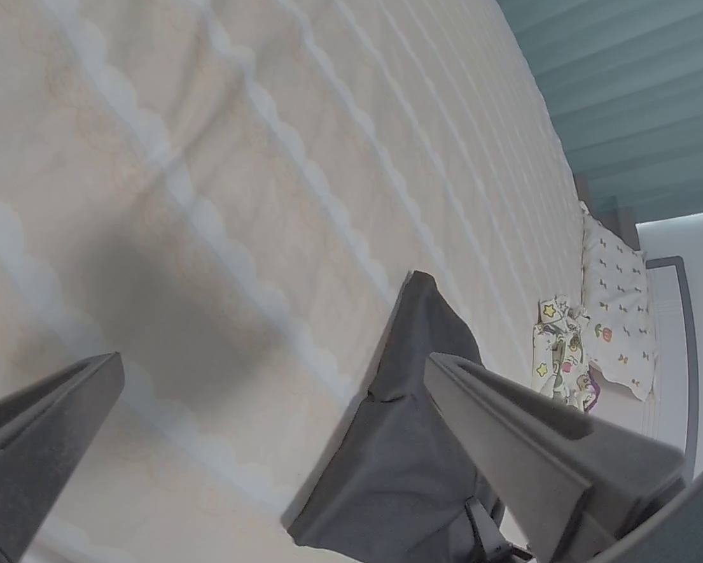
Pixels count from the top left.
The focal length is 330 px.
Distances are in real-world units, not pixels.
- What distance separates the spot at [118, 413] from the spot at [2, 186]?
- 10.3 centimetres
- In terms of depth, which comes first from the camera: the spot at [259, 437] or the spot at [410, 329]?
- The spot at [259, 437]
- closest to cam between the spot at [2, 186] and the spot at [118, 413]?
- The spot at [2, 186]
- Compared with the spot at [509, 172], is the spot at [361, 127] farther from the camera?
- No
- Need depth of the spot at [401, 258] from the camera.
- 26.6 centimetres
